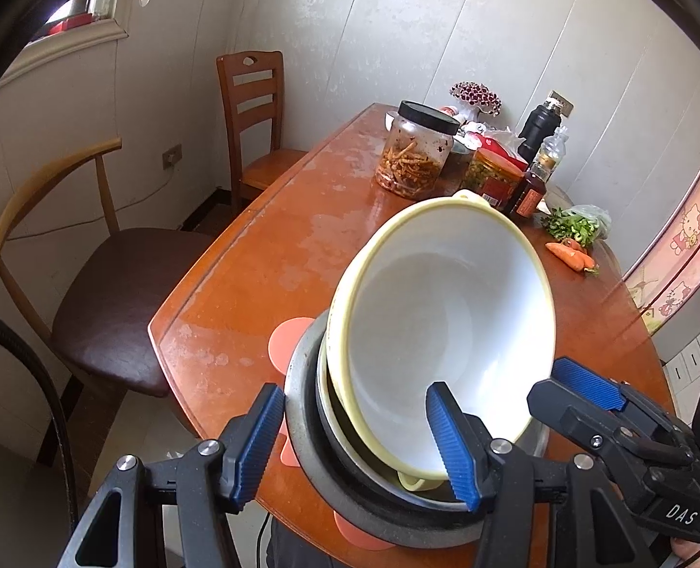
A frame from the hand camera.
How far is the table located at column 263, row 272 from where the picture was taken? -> Maybe 26.7 cm.
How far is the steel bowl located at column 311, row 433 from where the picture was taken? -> Maybe 10.6 cm.
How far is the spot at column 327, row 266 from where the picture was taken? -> Maybe 29.4 cm.
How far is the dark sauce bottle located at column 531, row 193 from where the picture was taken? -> Maybe 46.6 cm.
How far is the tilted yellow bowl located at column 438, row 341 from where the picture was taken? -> Maybe 14.3 cm.
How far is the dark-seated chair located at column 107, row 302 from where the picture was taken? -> Maybe 51.7 cm.
